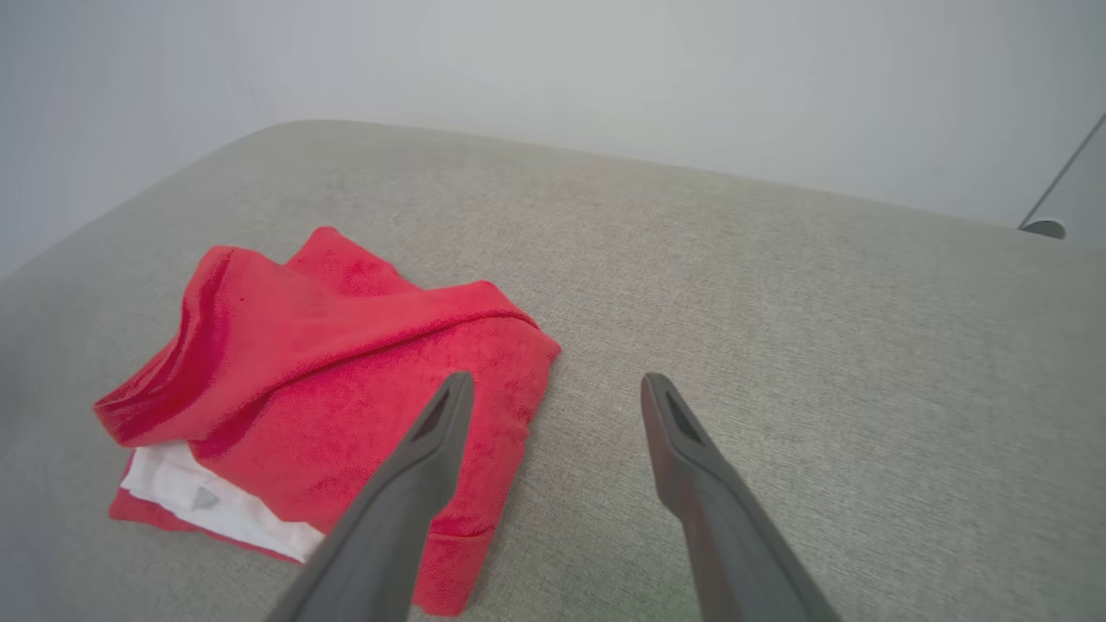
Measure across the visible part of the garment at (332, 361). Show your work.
Actual size ~ 16.3 cm
Endpoints: (267, 550), (369, 254)
Apparent size = sqrt((369 - 267)**2 + (550 - 254)**2) = 313 px
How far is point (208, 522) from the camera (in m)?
0.188
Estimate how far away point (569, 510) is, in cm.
18.3
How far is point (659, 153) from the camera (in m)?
0.572
